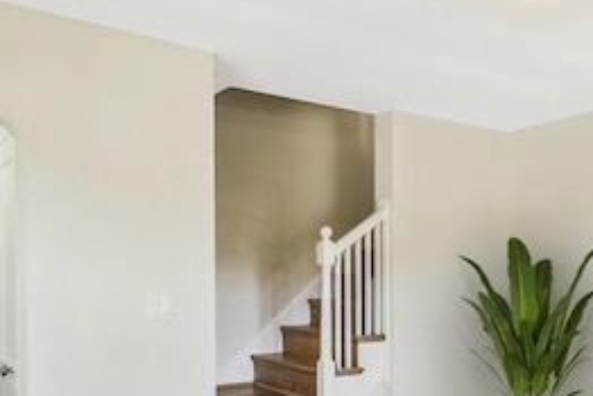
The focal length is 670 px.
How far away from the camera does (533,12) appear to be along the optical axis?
9.48 ft

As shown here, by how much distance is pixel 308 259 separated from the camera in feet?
17.6

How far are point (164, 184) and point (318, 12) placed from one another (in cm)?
108

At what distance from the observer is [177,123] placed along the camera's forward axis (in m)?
3.39

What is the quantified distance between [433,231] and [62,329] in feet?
8.10

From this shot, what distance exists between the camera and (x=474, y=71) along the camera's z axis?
367 cm

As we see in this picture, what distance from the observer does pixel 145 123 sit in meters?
3.31

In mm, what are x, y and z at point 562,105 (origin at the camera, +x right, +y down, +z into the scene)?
(1743, -598, 4258)

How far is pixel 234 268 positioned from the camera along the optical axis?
199 inches

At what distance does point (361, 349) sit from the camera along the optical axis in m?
4.15

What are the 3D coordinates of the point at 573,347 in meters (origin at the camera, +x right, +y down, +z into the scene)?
(1.92, 1.03, 4.31)

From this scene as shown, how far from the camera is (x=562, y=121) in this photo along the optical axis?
455 cm

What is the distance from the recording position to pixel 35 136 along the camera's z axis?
3070 mm

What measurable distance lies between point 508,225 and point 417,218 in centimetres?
85

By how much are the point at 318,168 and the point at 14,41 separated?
9.08 feet

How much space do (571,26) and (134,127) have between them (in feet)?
6.74

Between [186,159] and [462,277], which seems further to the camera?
[462,277]

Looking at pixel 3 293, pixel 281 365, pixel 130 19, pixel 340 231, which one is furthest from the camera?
pixel 340 231

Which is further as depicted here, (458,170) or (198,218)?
(458,170)

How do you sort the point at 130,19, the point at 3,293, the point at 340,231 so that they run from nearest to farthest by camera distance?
the point at 130,19, the point at 3,293, the point at 340,231

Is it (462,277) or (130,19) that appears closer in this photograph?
(130,19)

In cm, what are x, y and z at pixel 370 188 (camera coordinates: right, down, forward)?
(65, -6, 566)

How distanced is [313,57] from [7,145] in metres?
1.62
